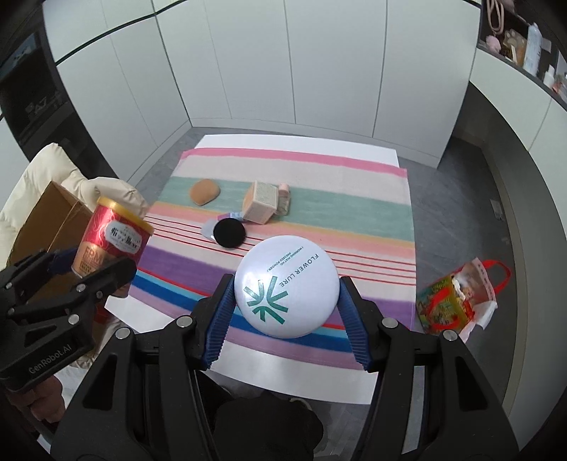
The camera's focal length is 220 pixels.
**depth of the surface at column 283, row 94
In millimeters, please. Return JSON.**
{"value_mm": 1091}

**Pick the nearer of the surface at column 445, row 278 and the surface at column 418, row 188. Return JSON.**
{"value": "surface at column 445, row 278"}

**From the surface at column 208, row 90, how far is the surface at column 283, row 94 (millimeters)? Return JSON.**
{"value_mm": 550}

**what depth is the surface at column 350, row 116 at
In millimeters, please. Return JSON.**
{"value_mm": 1060}

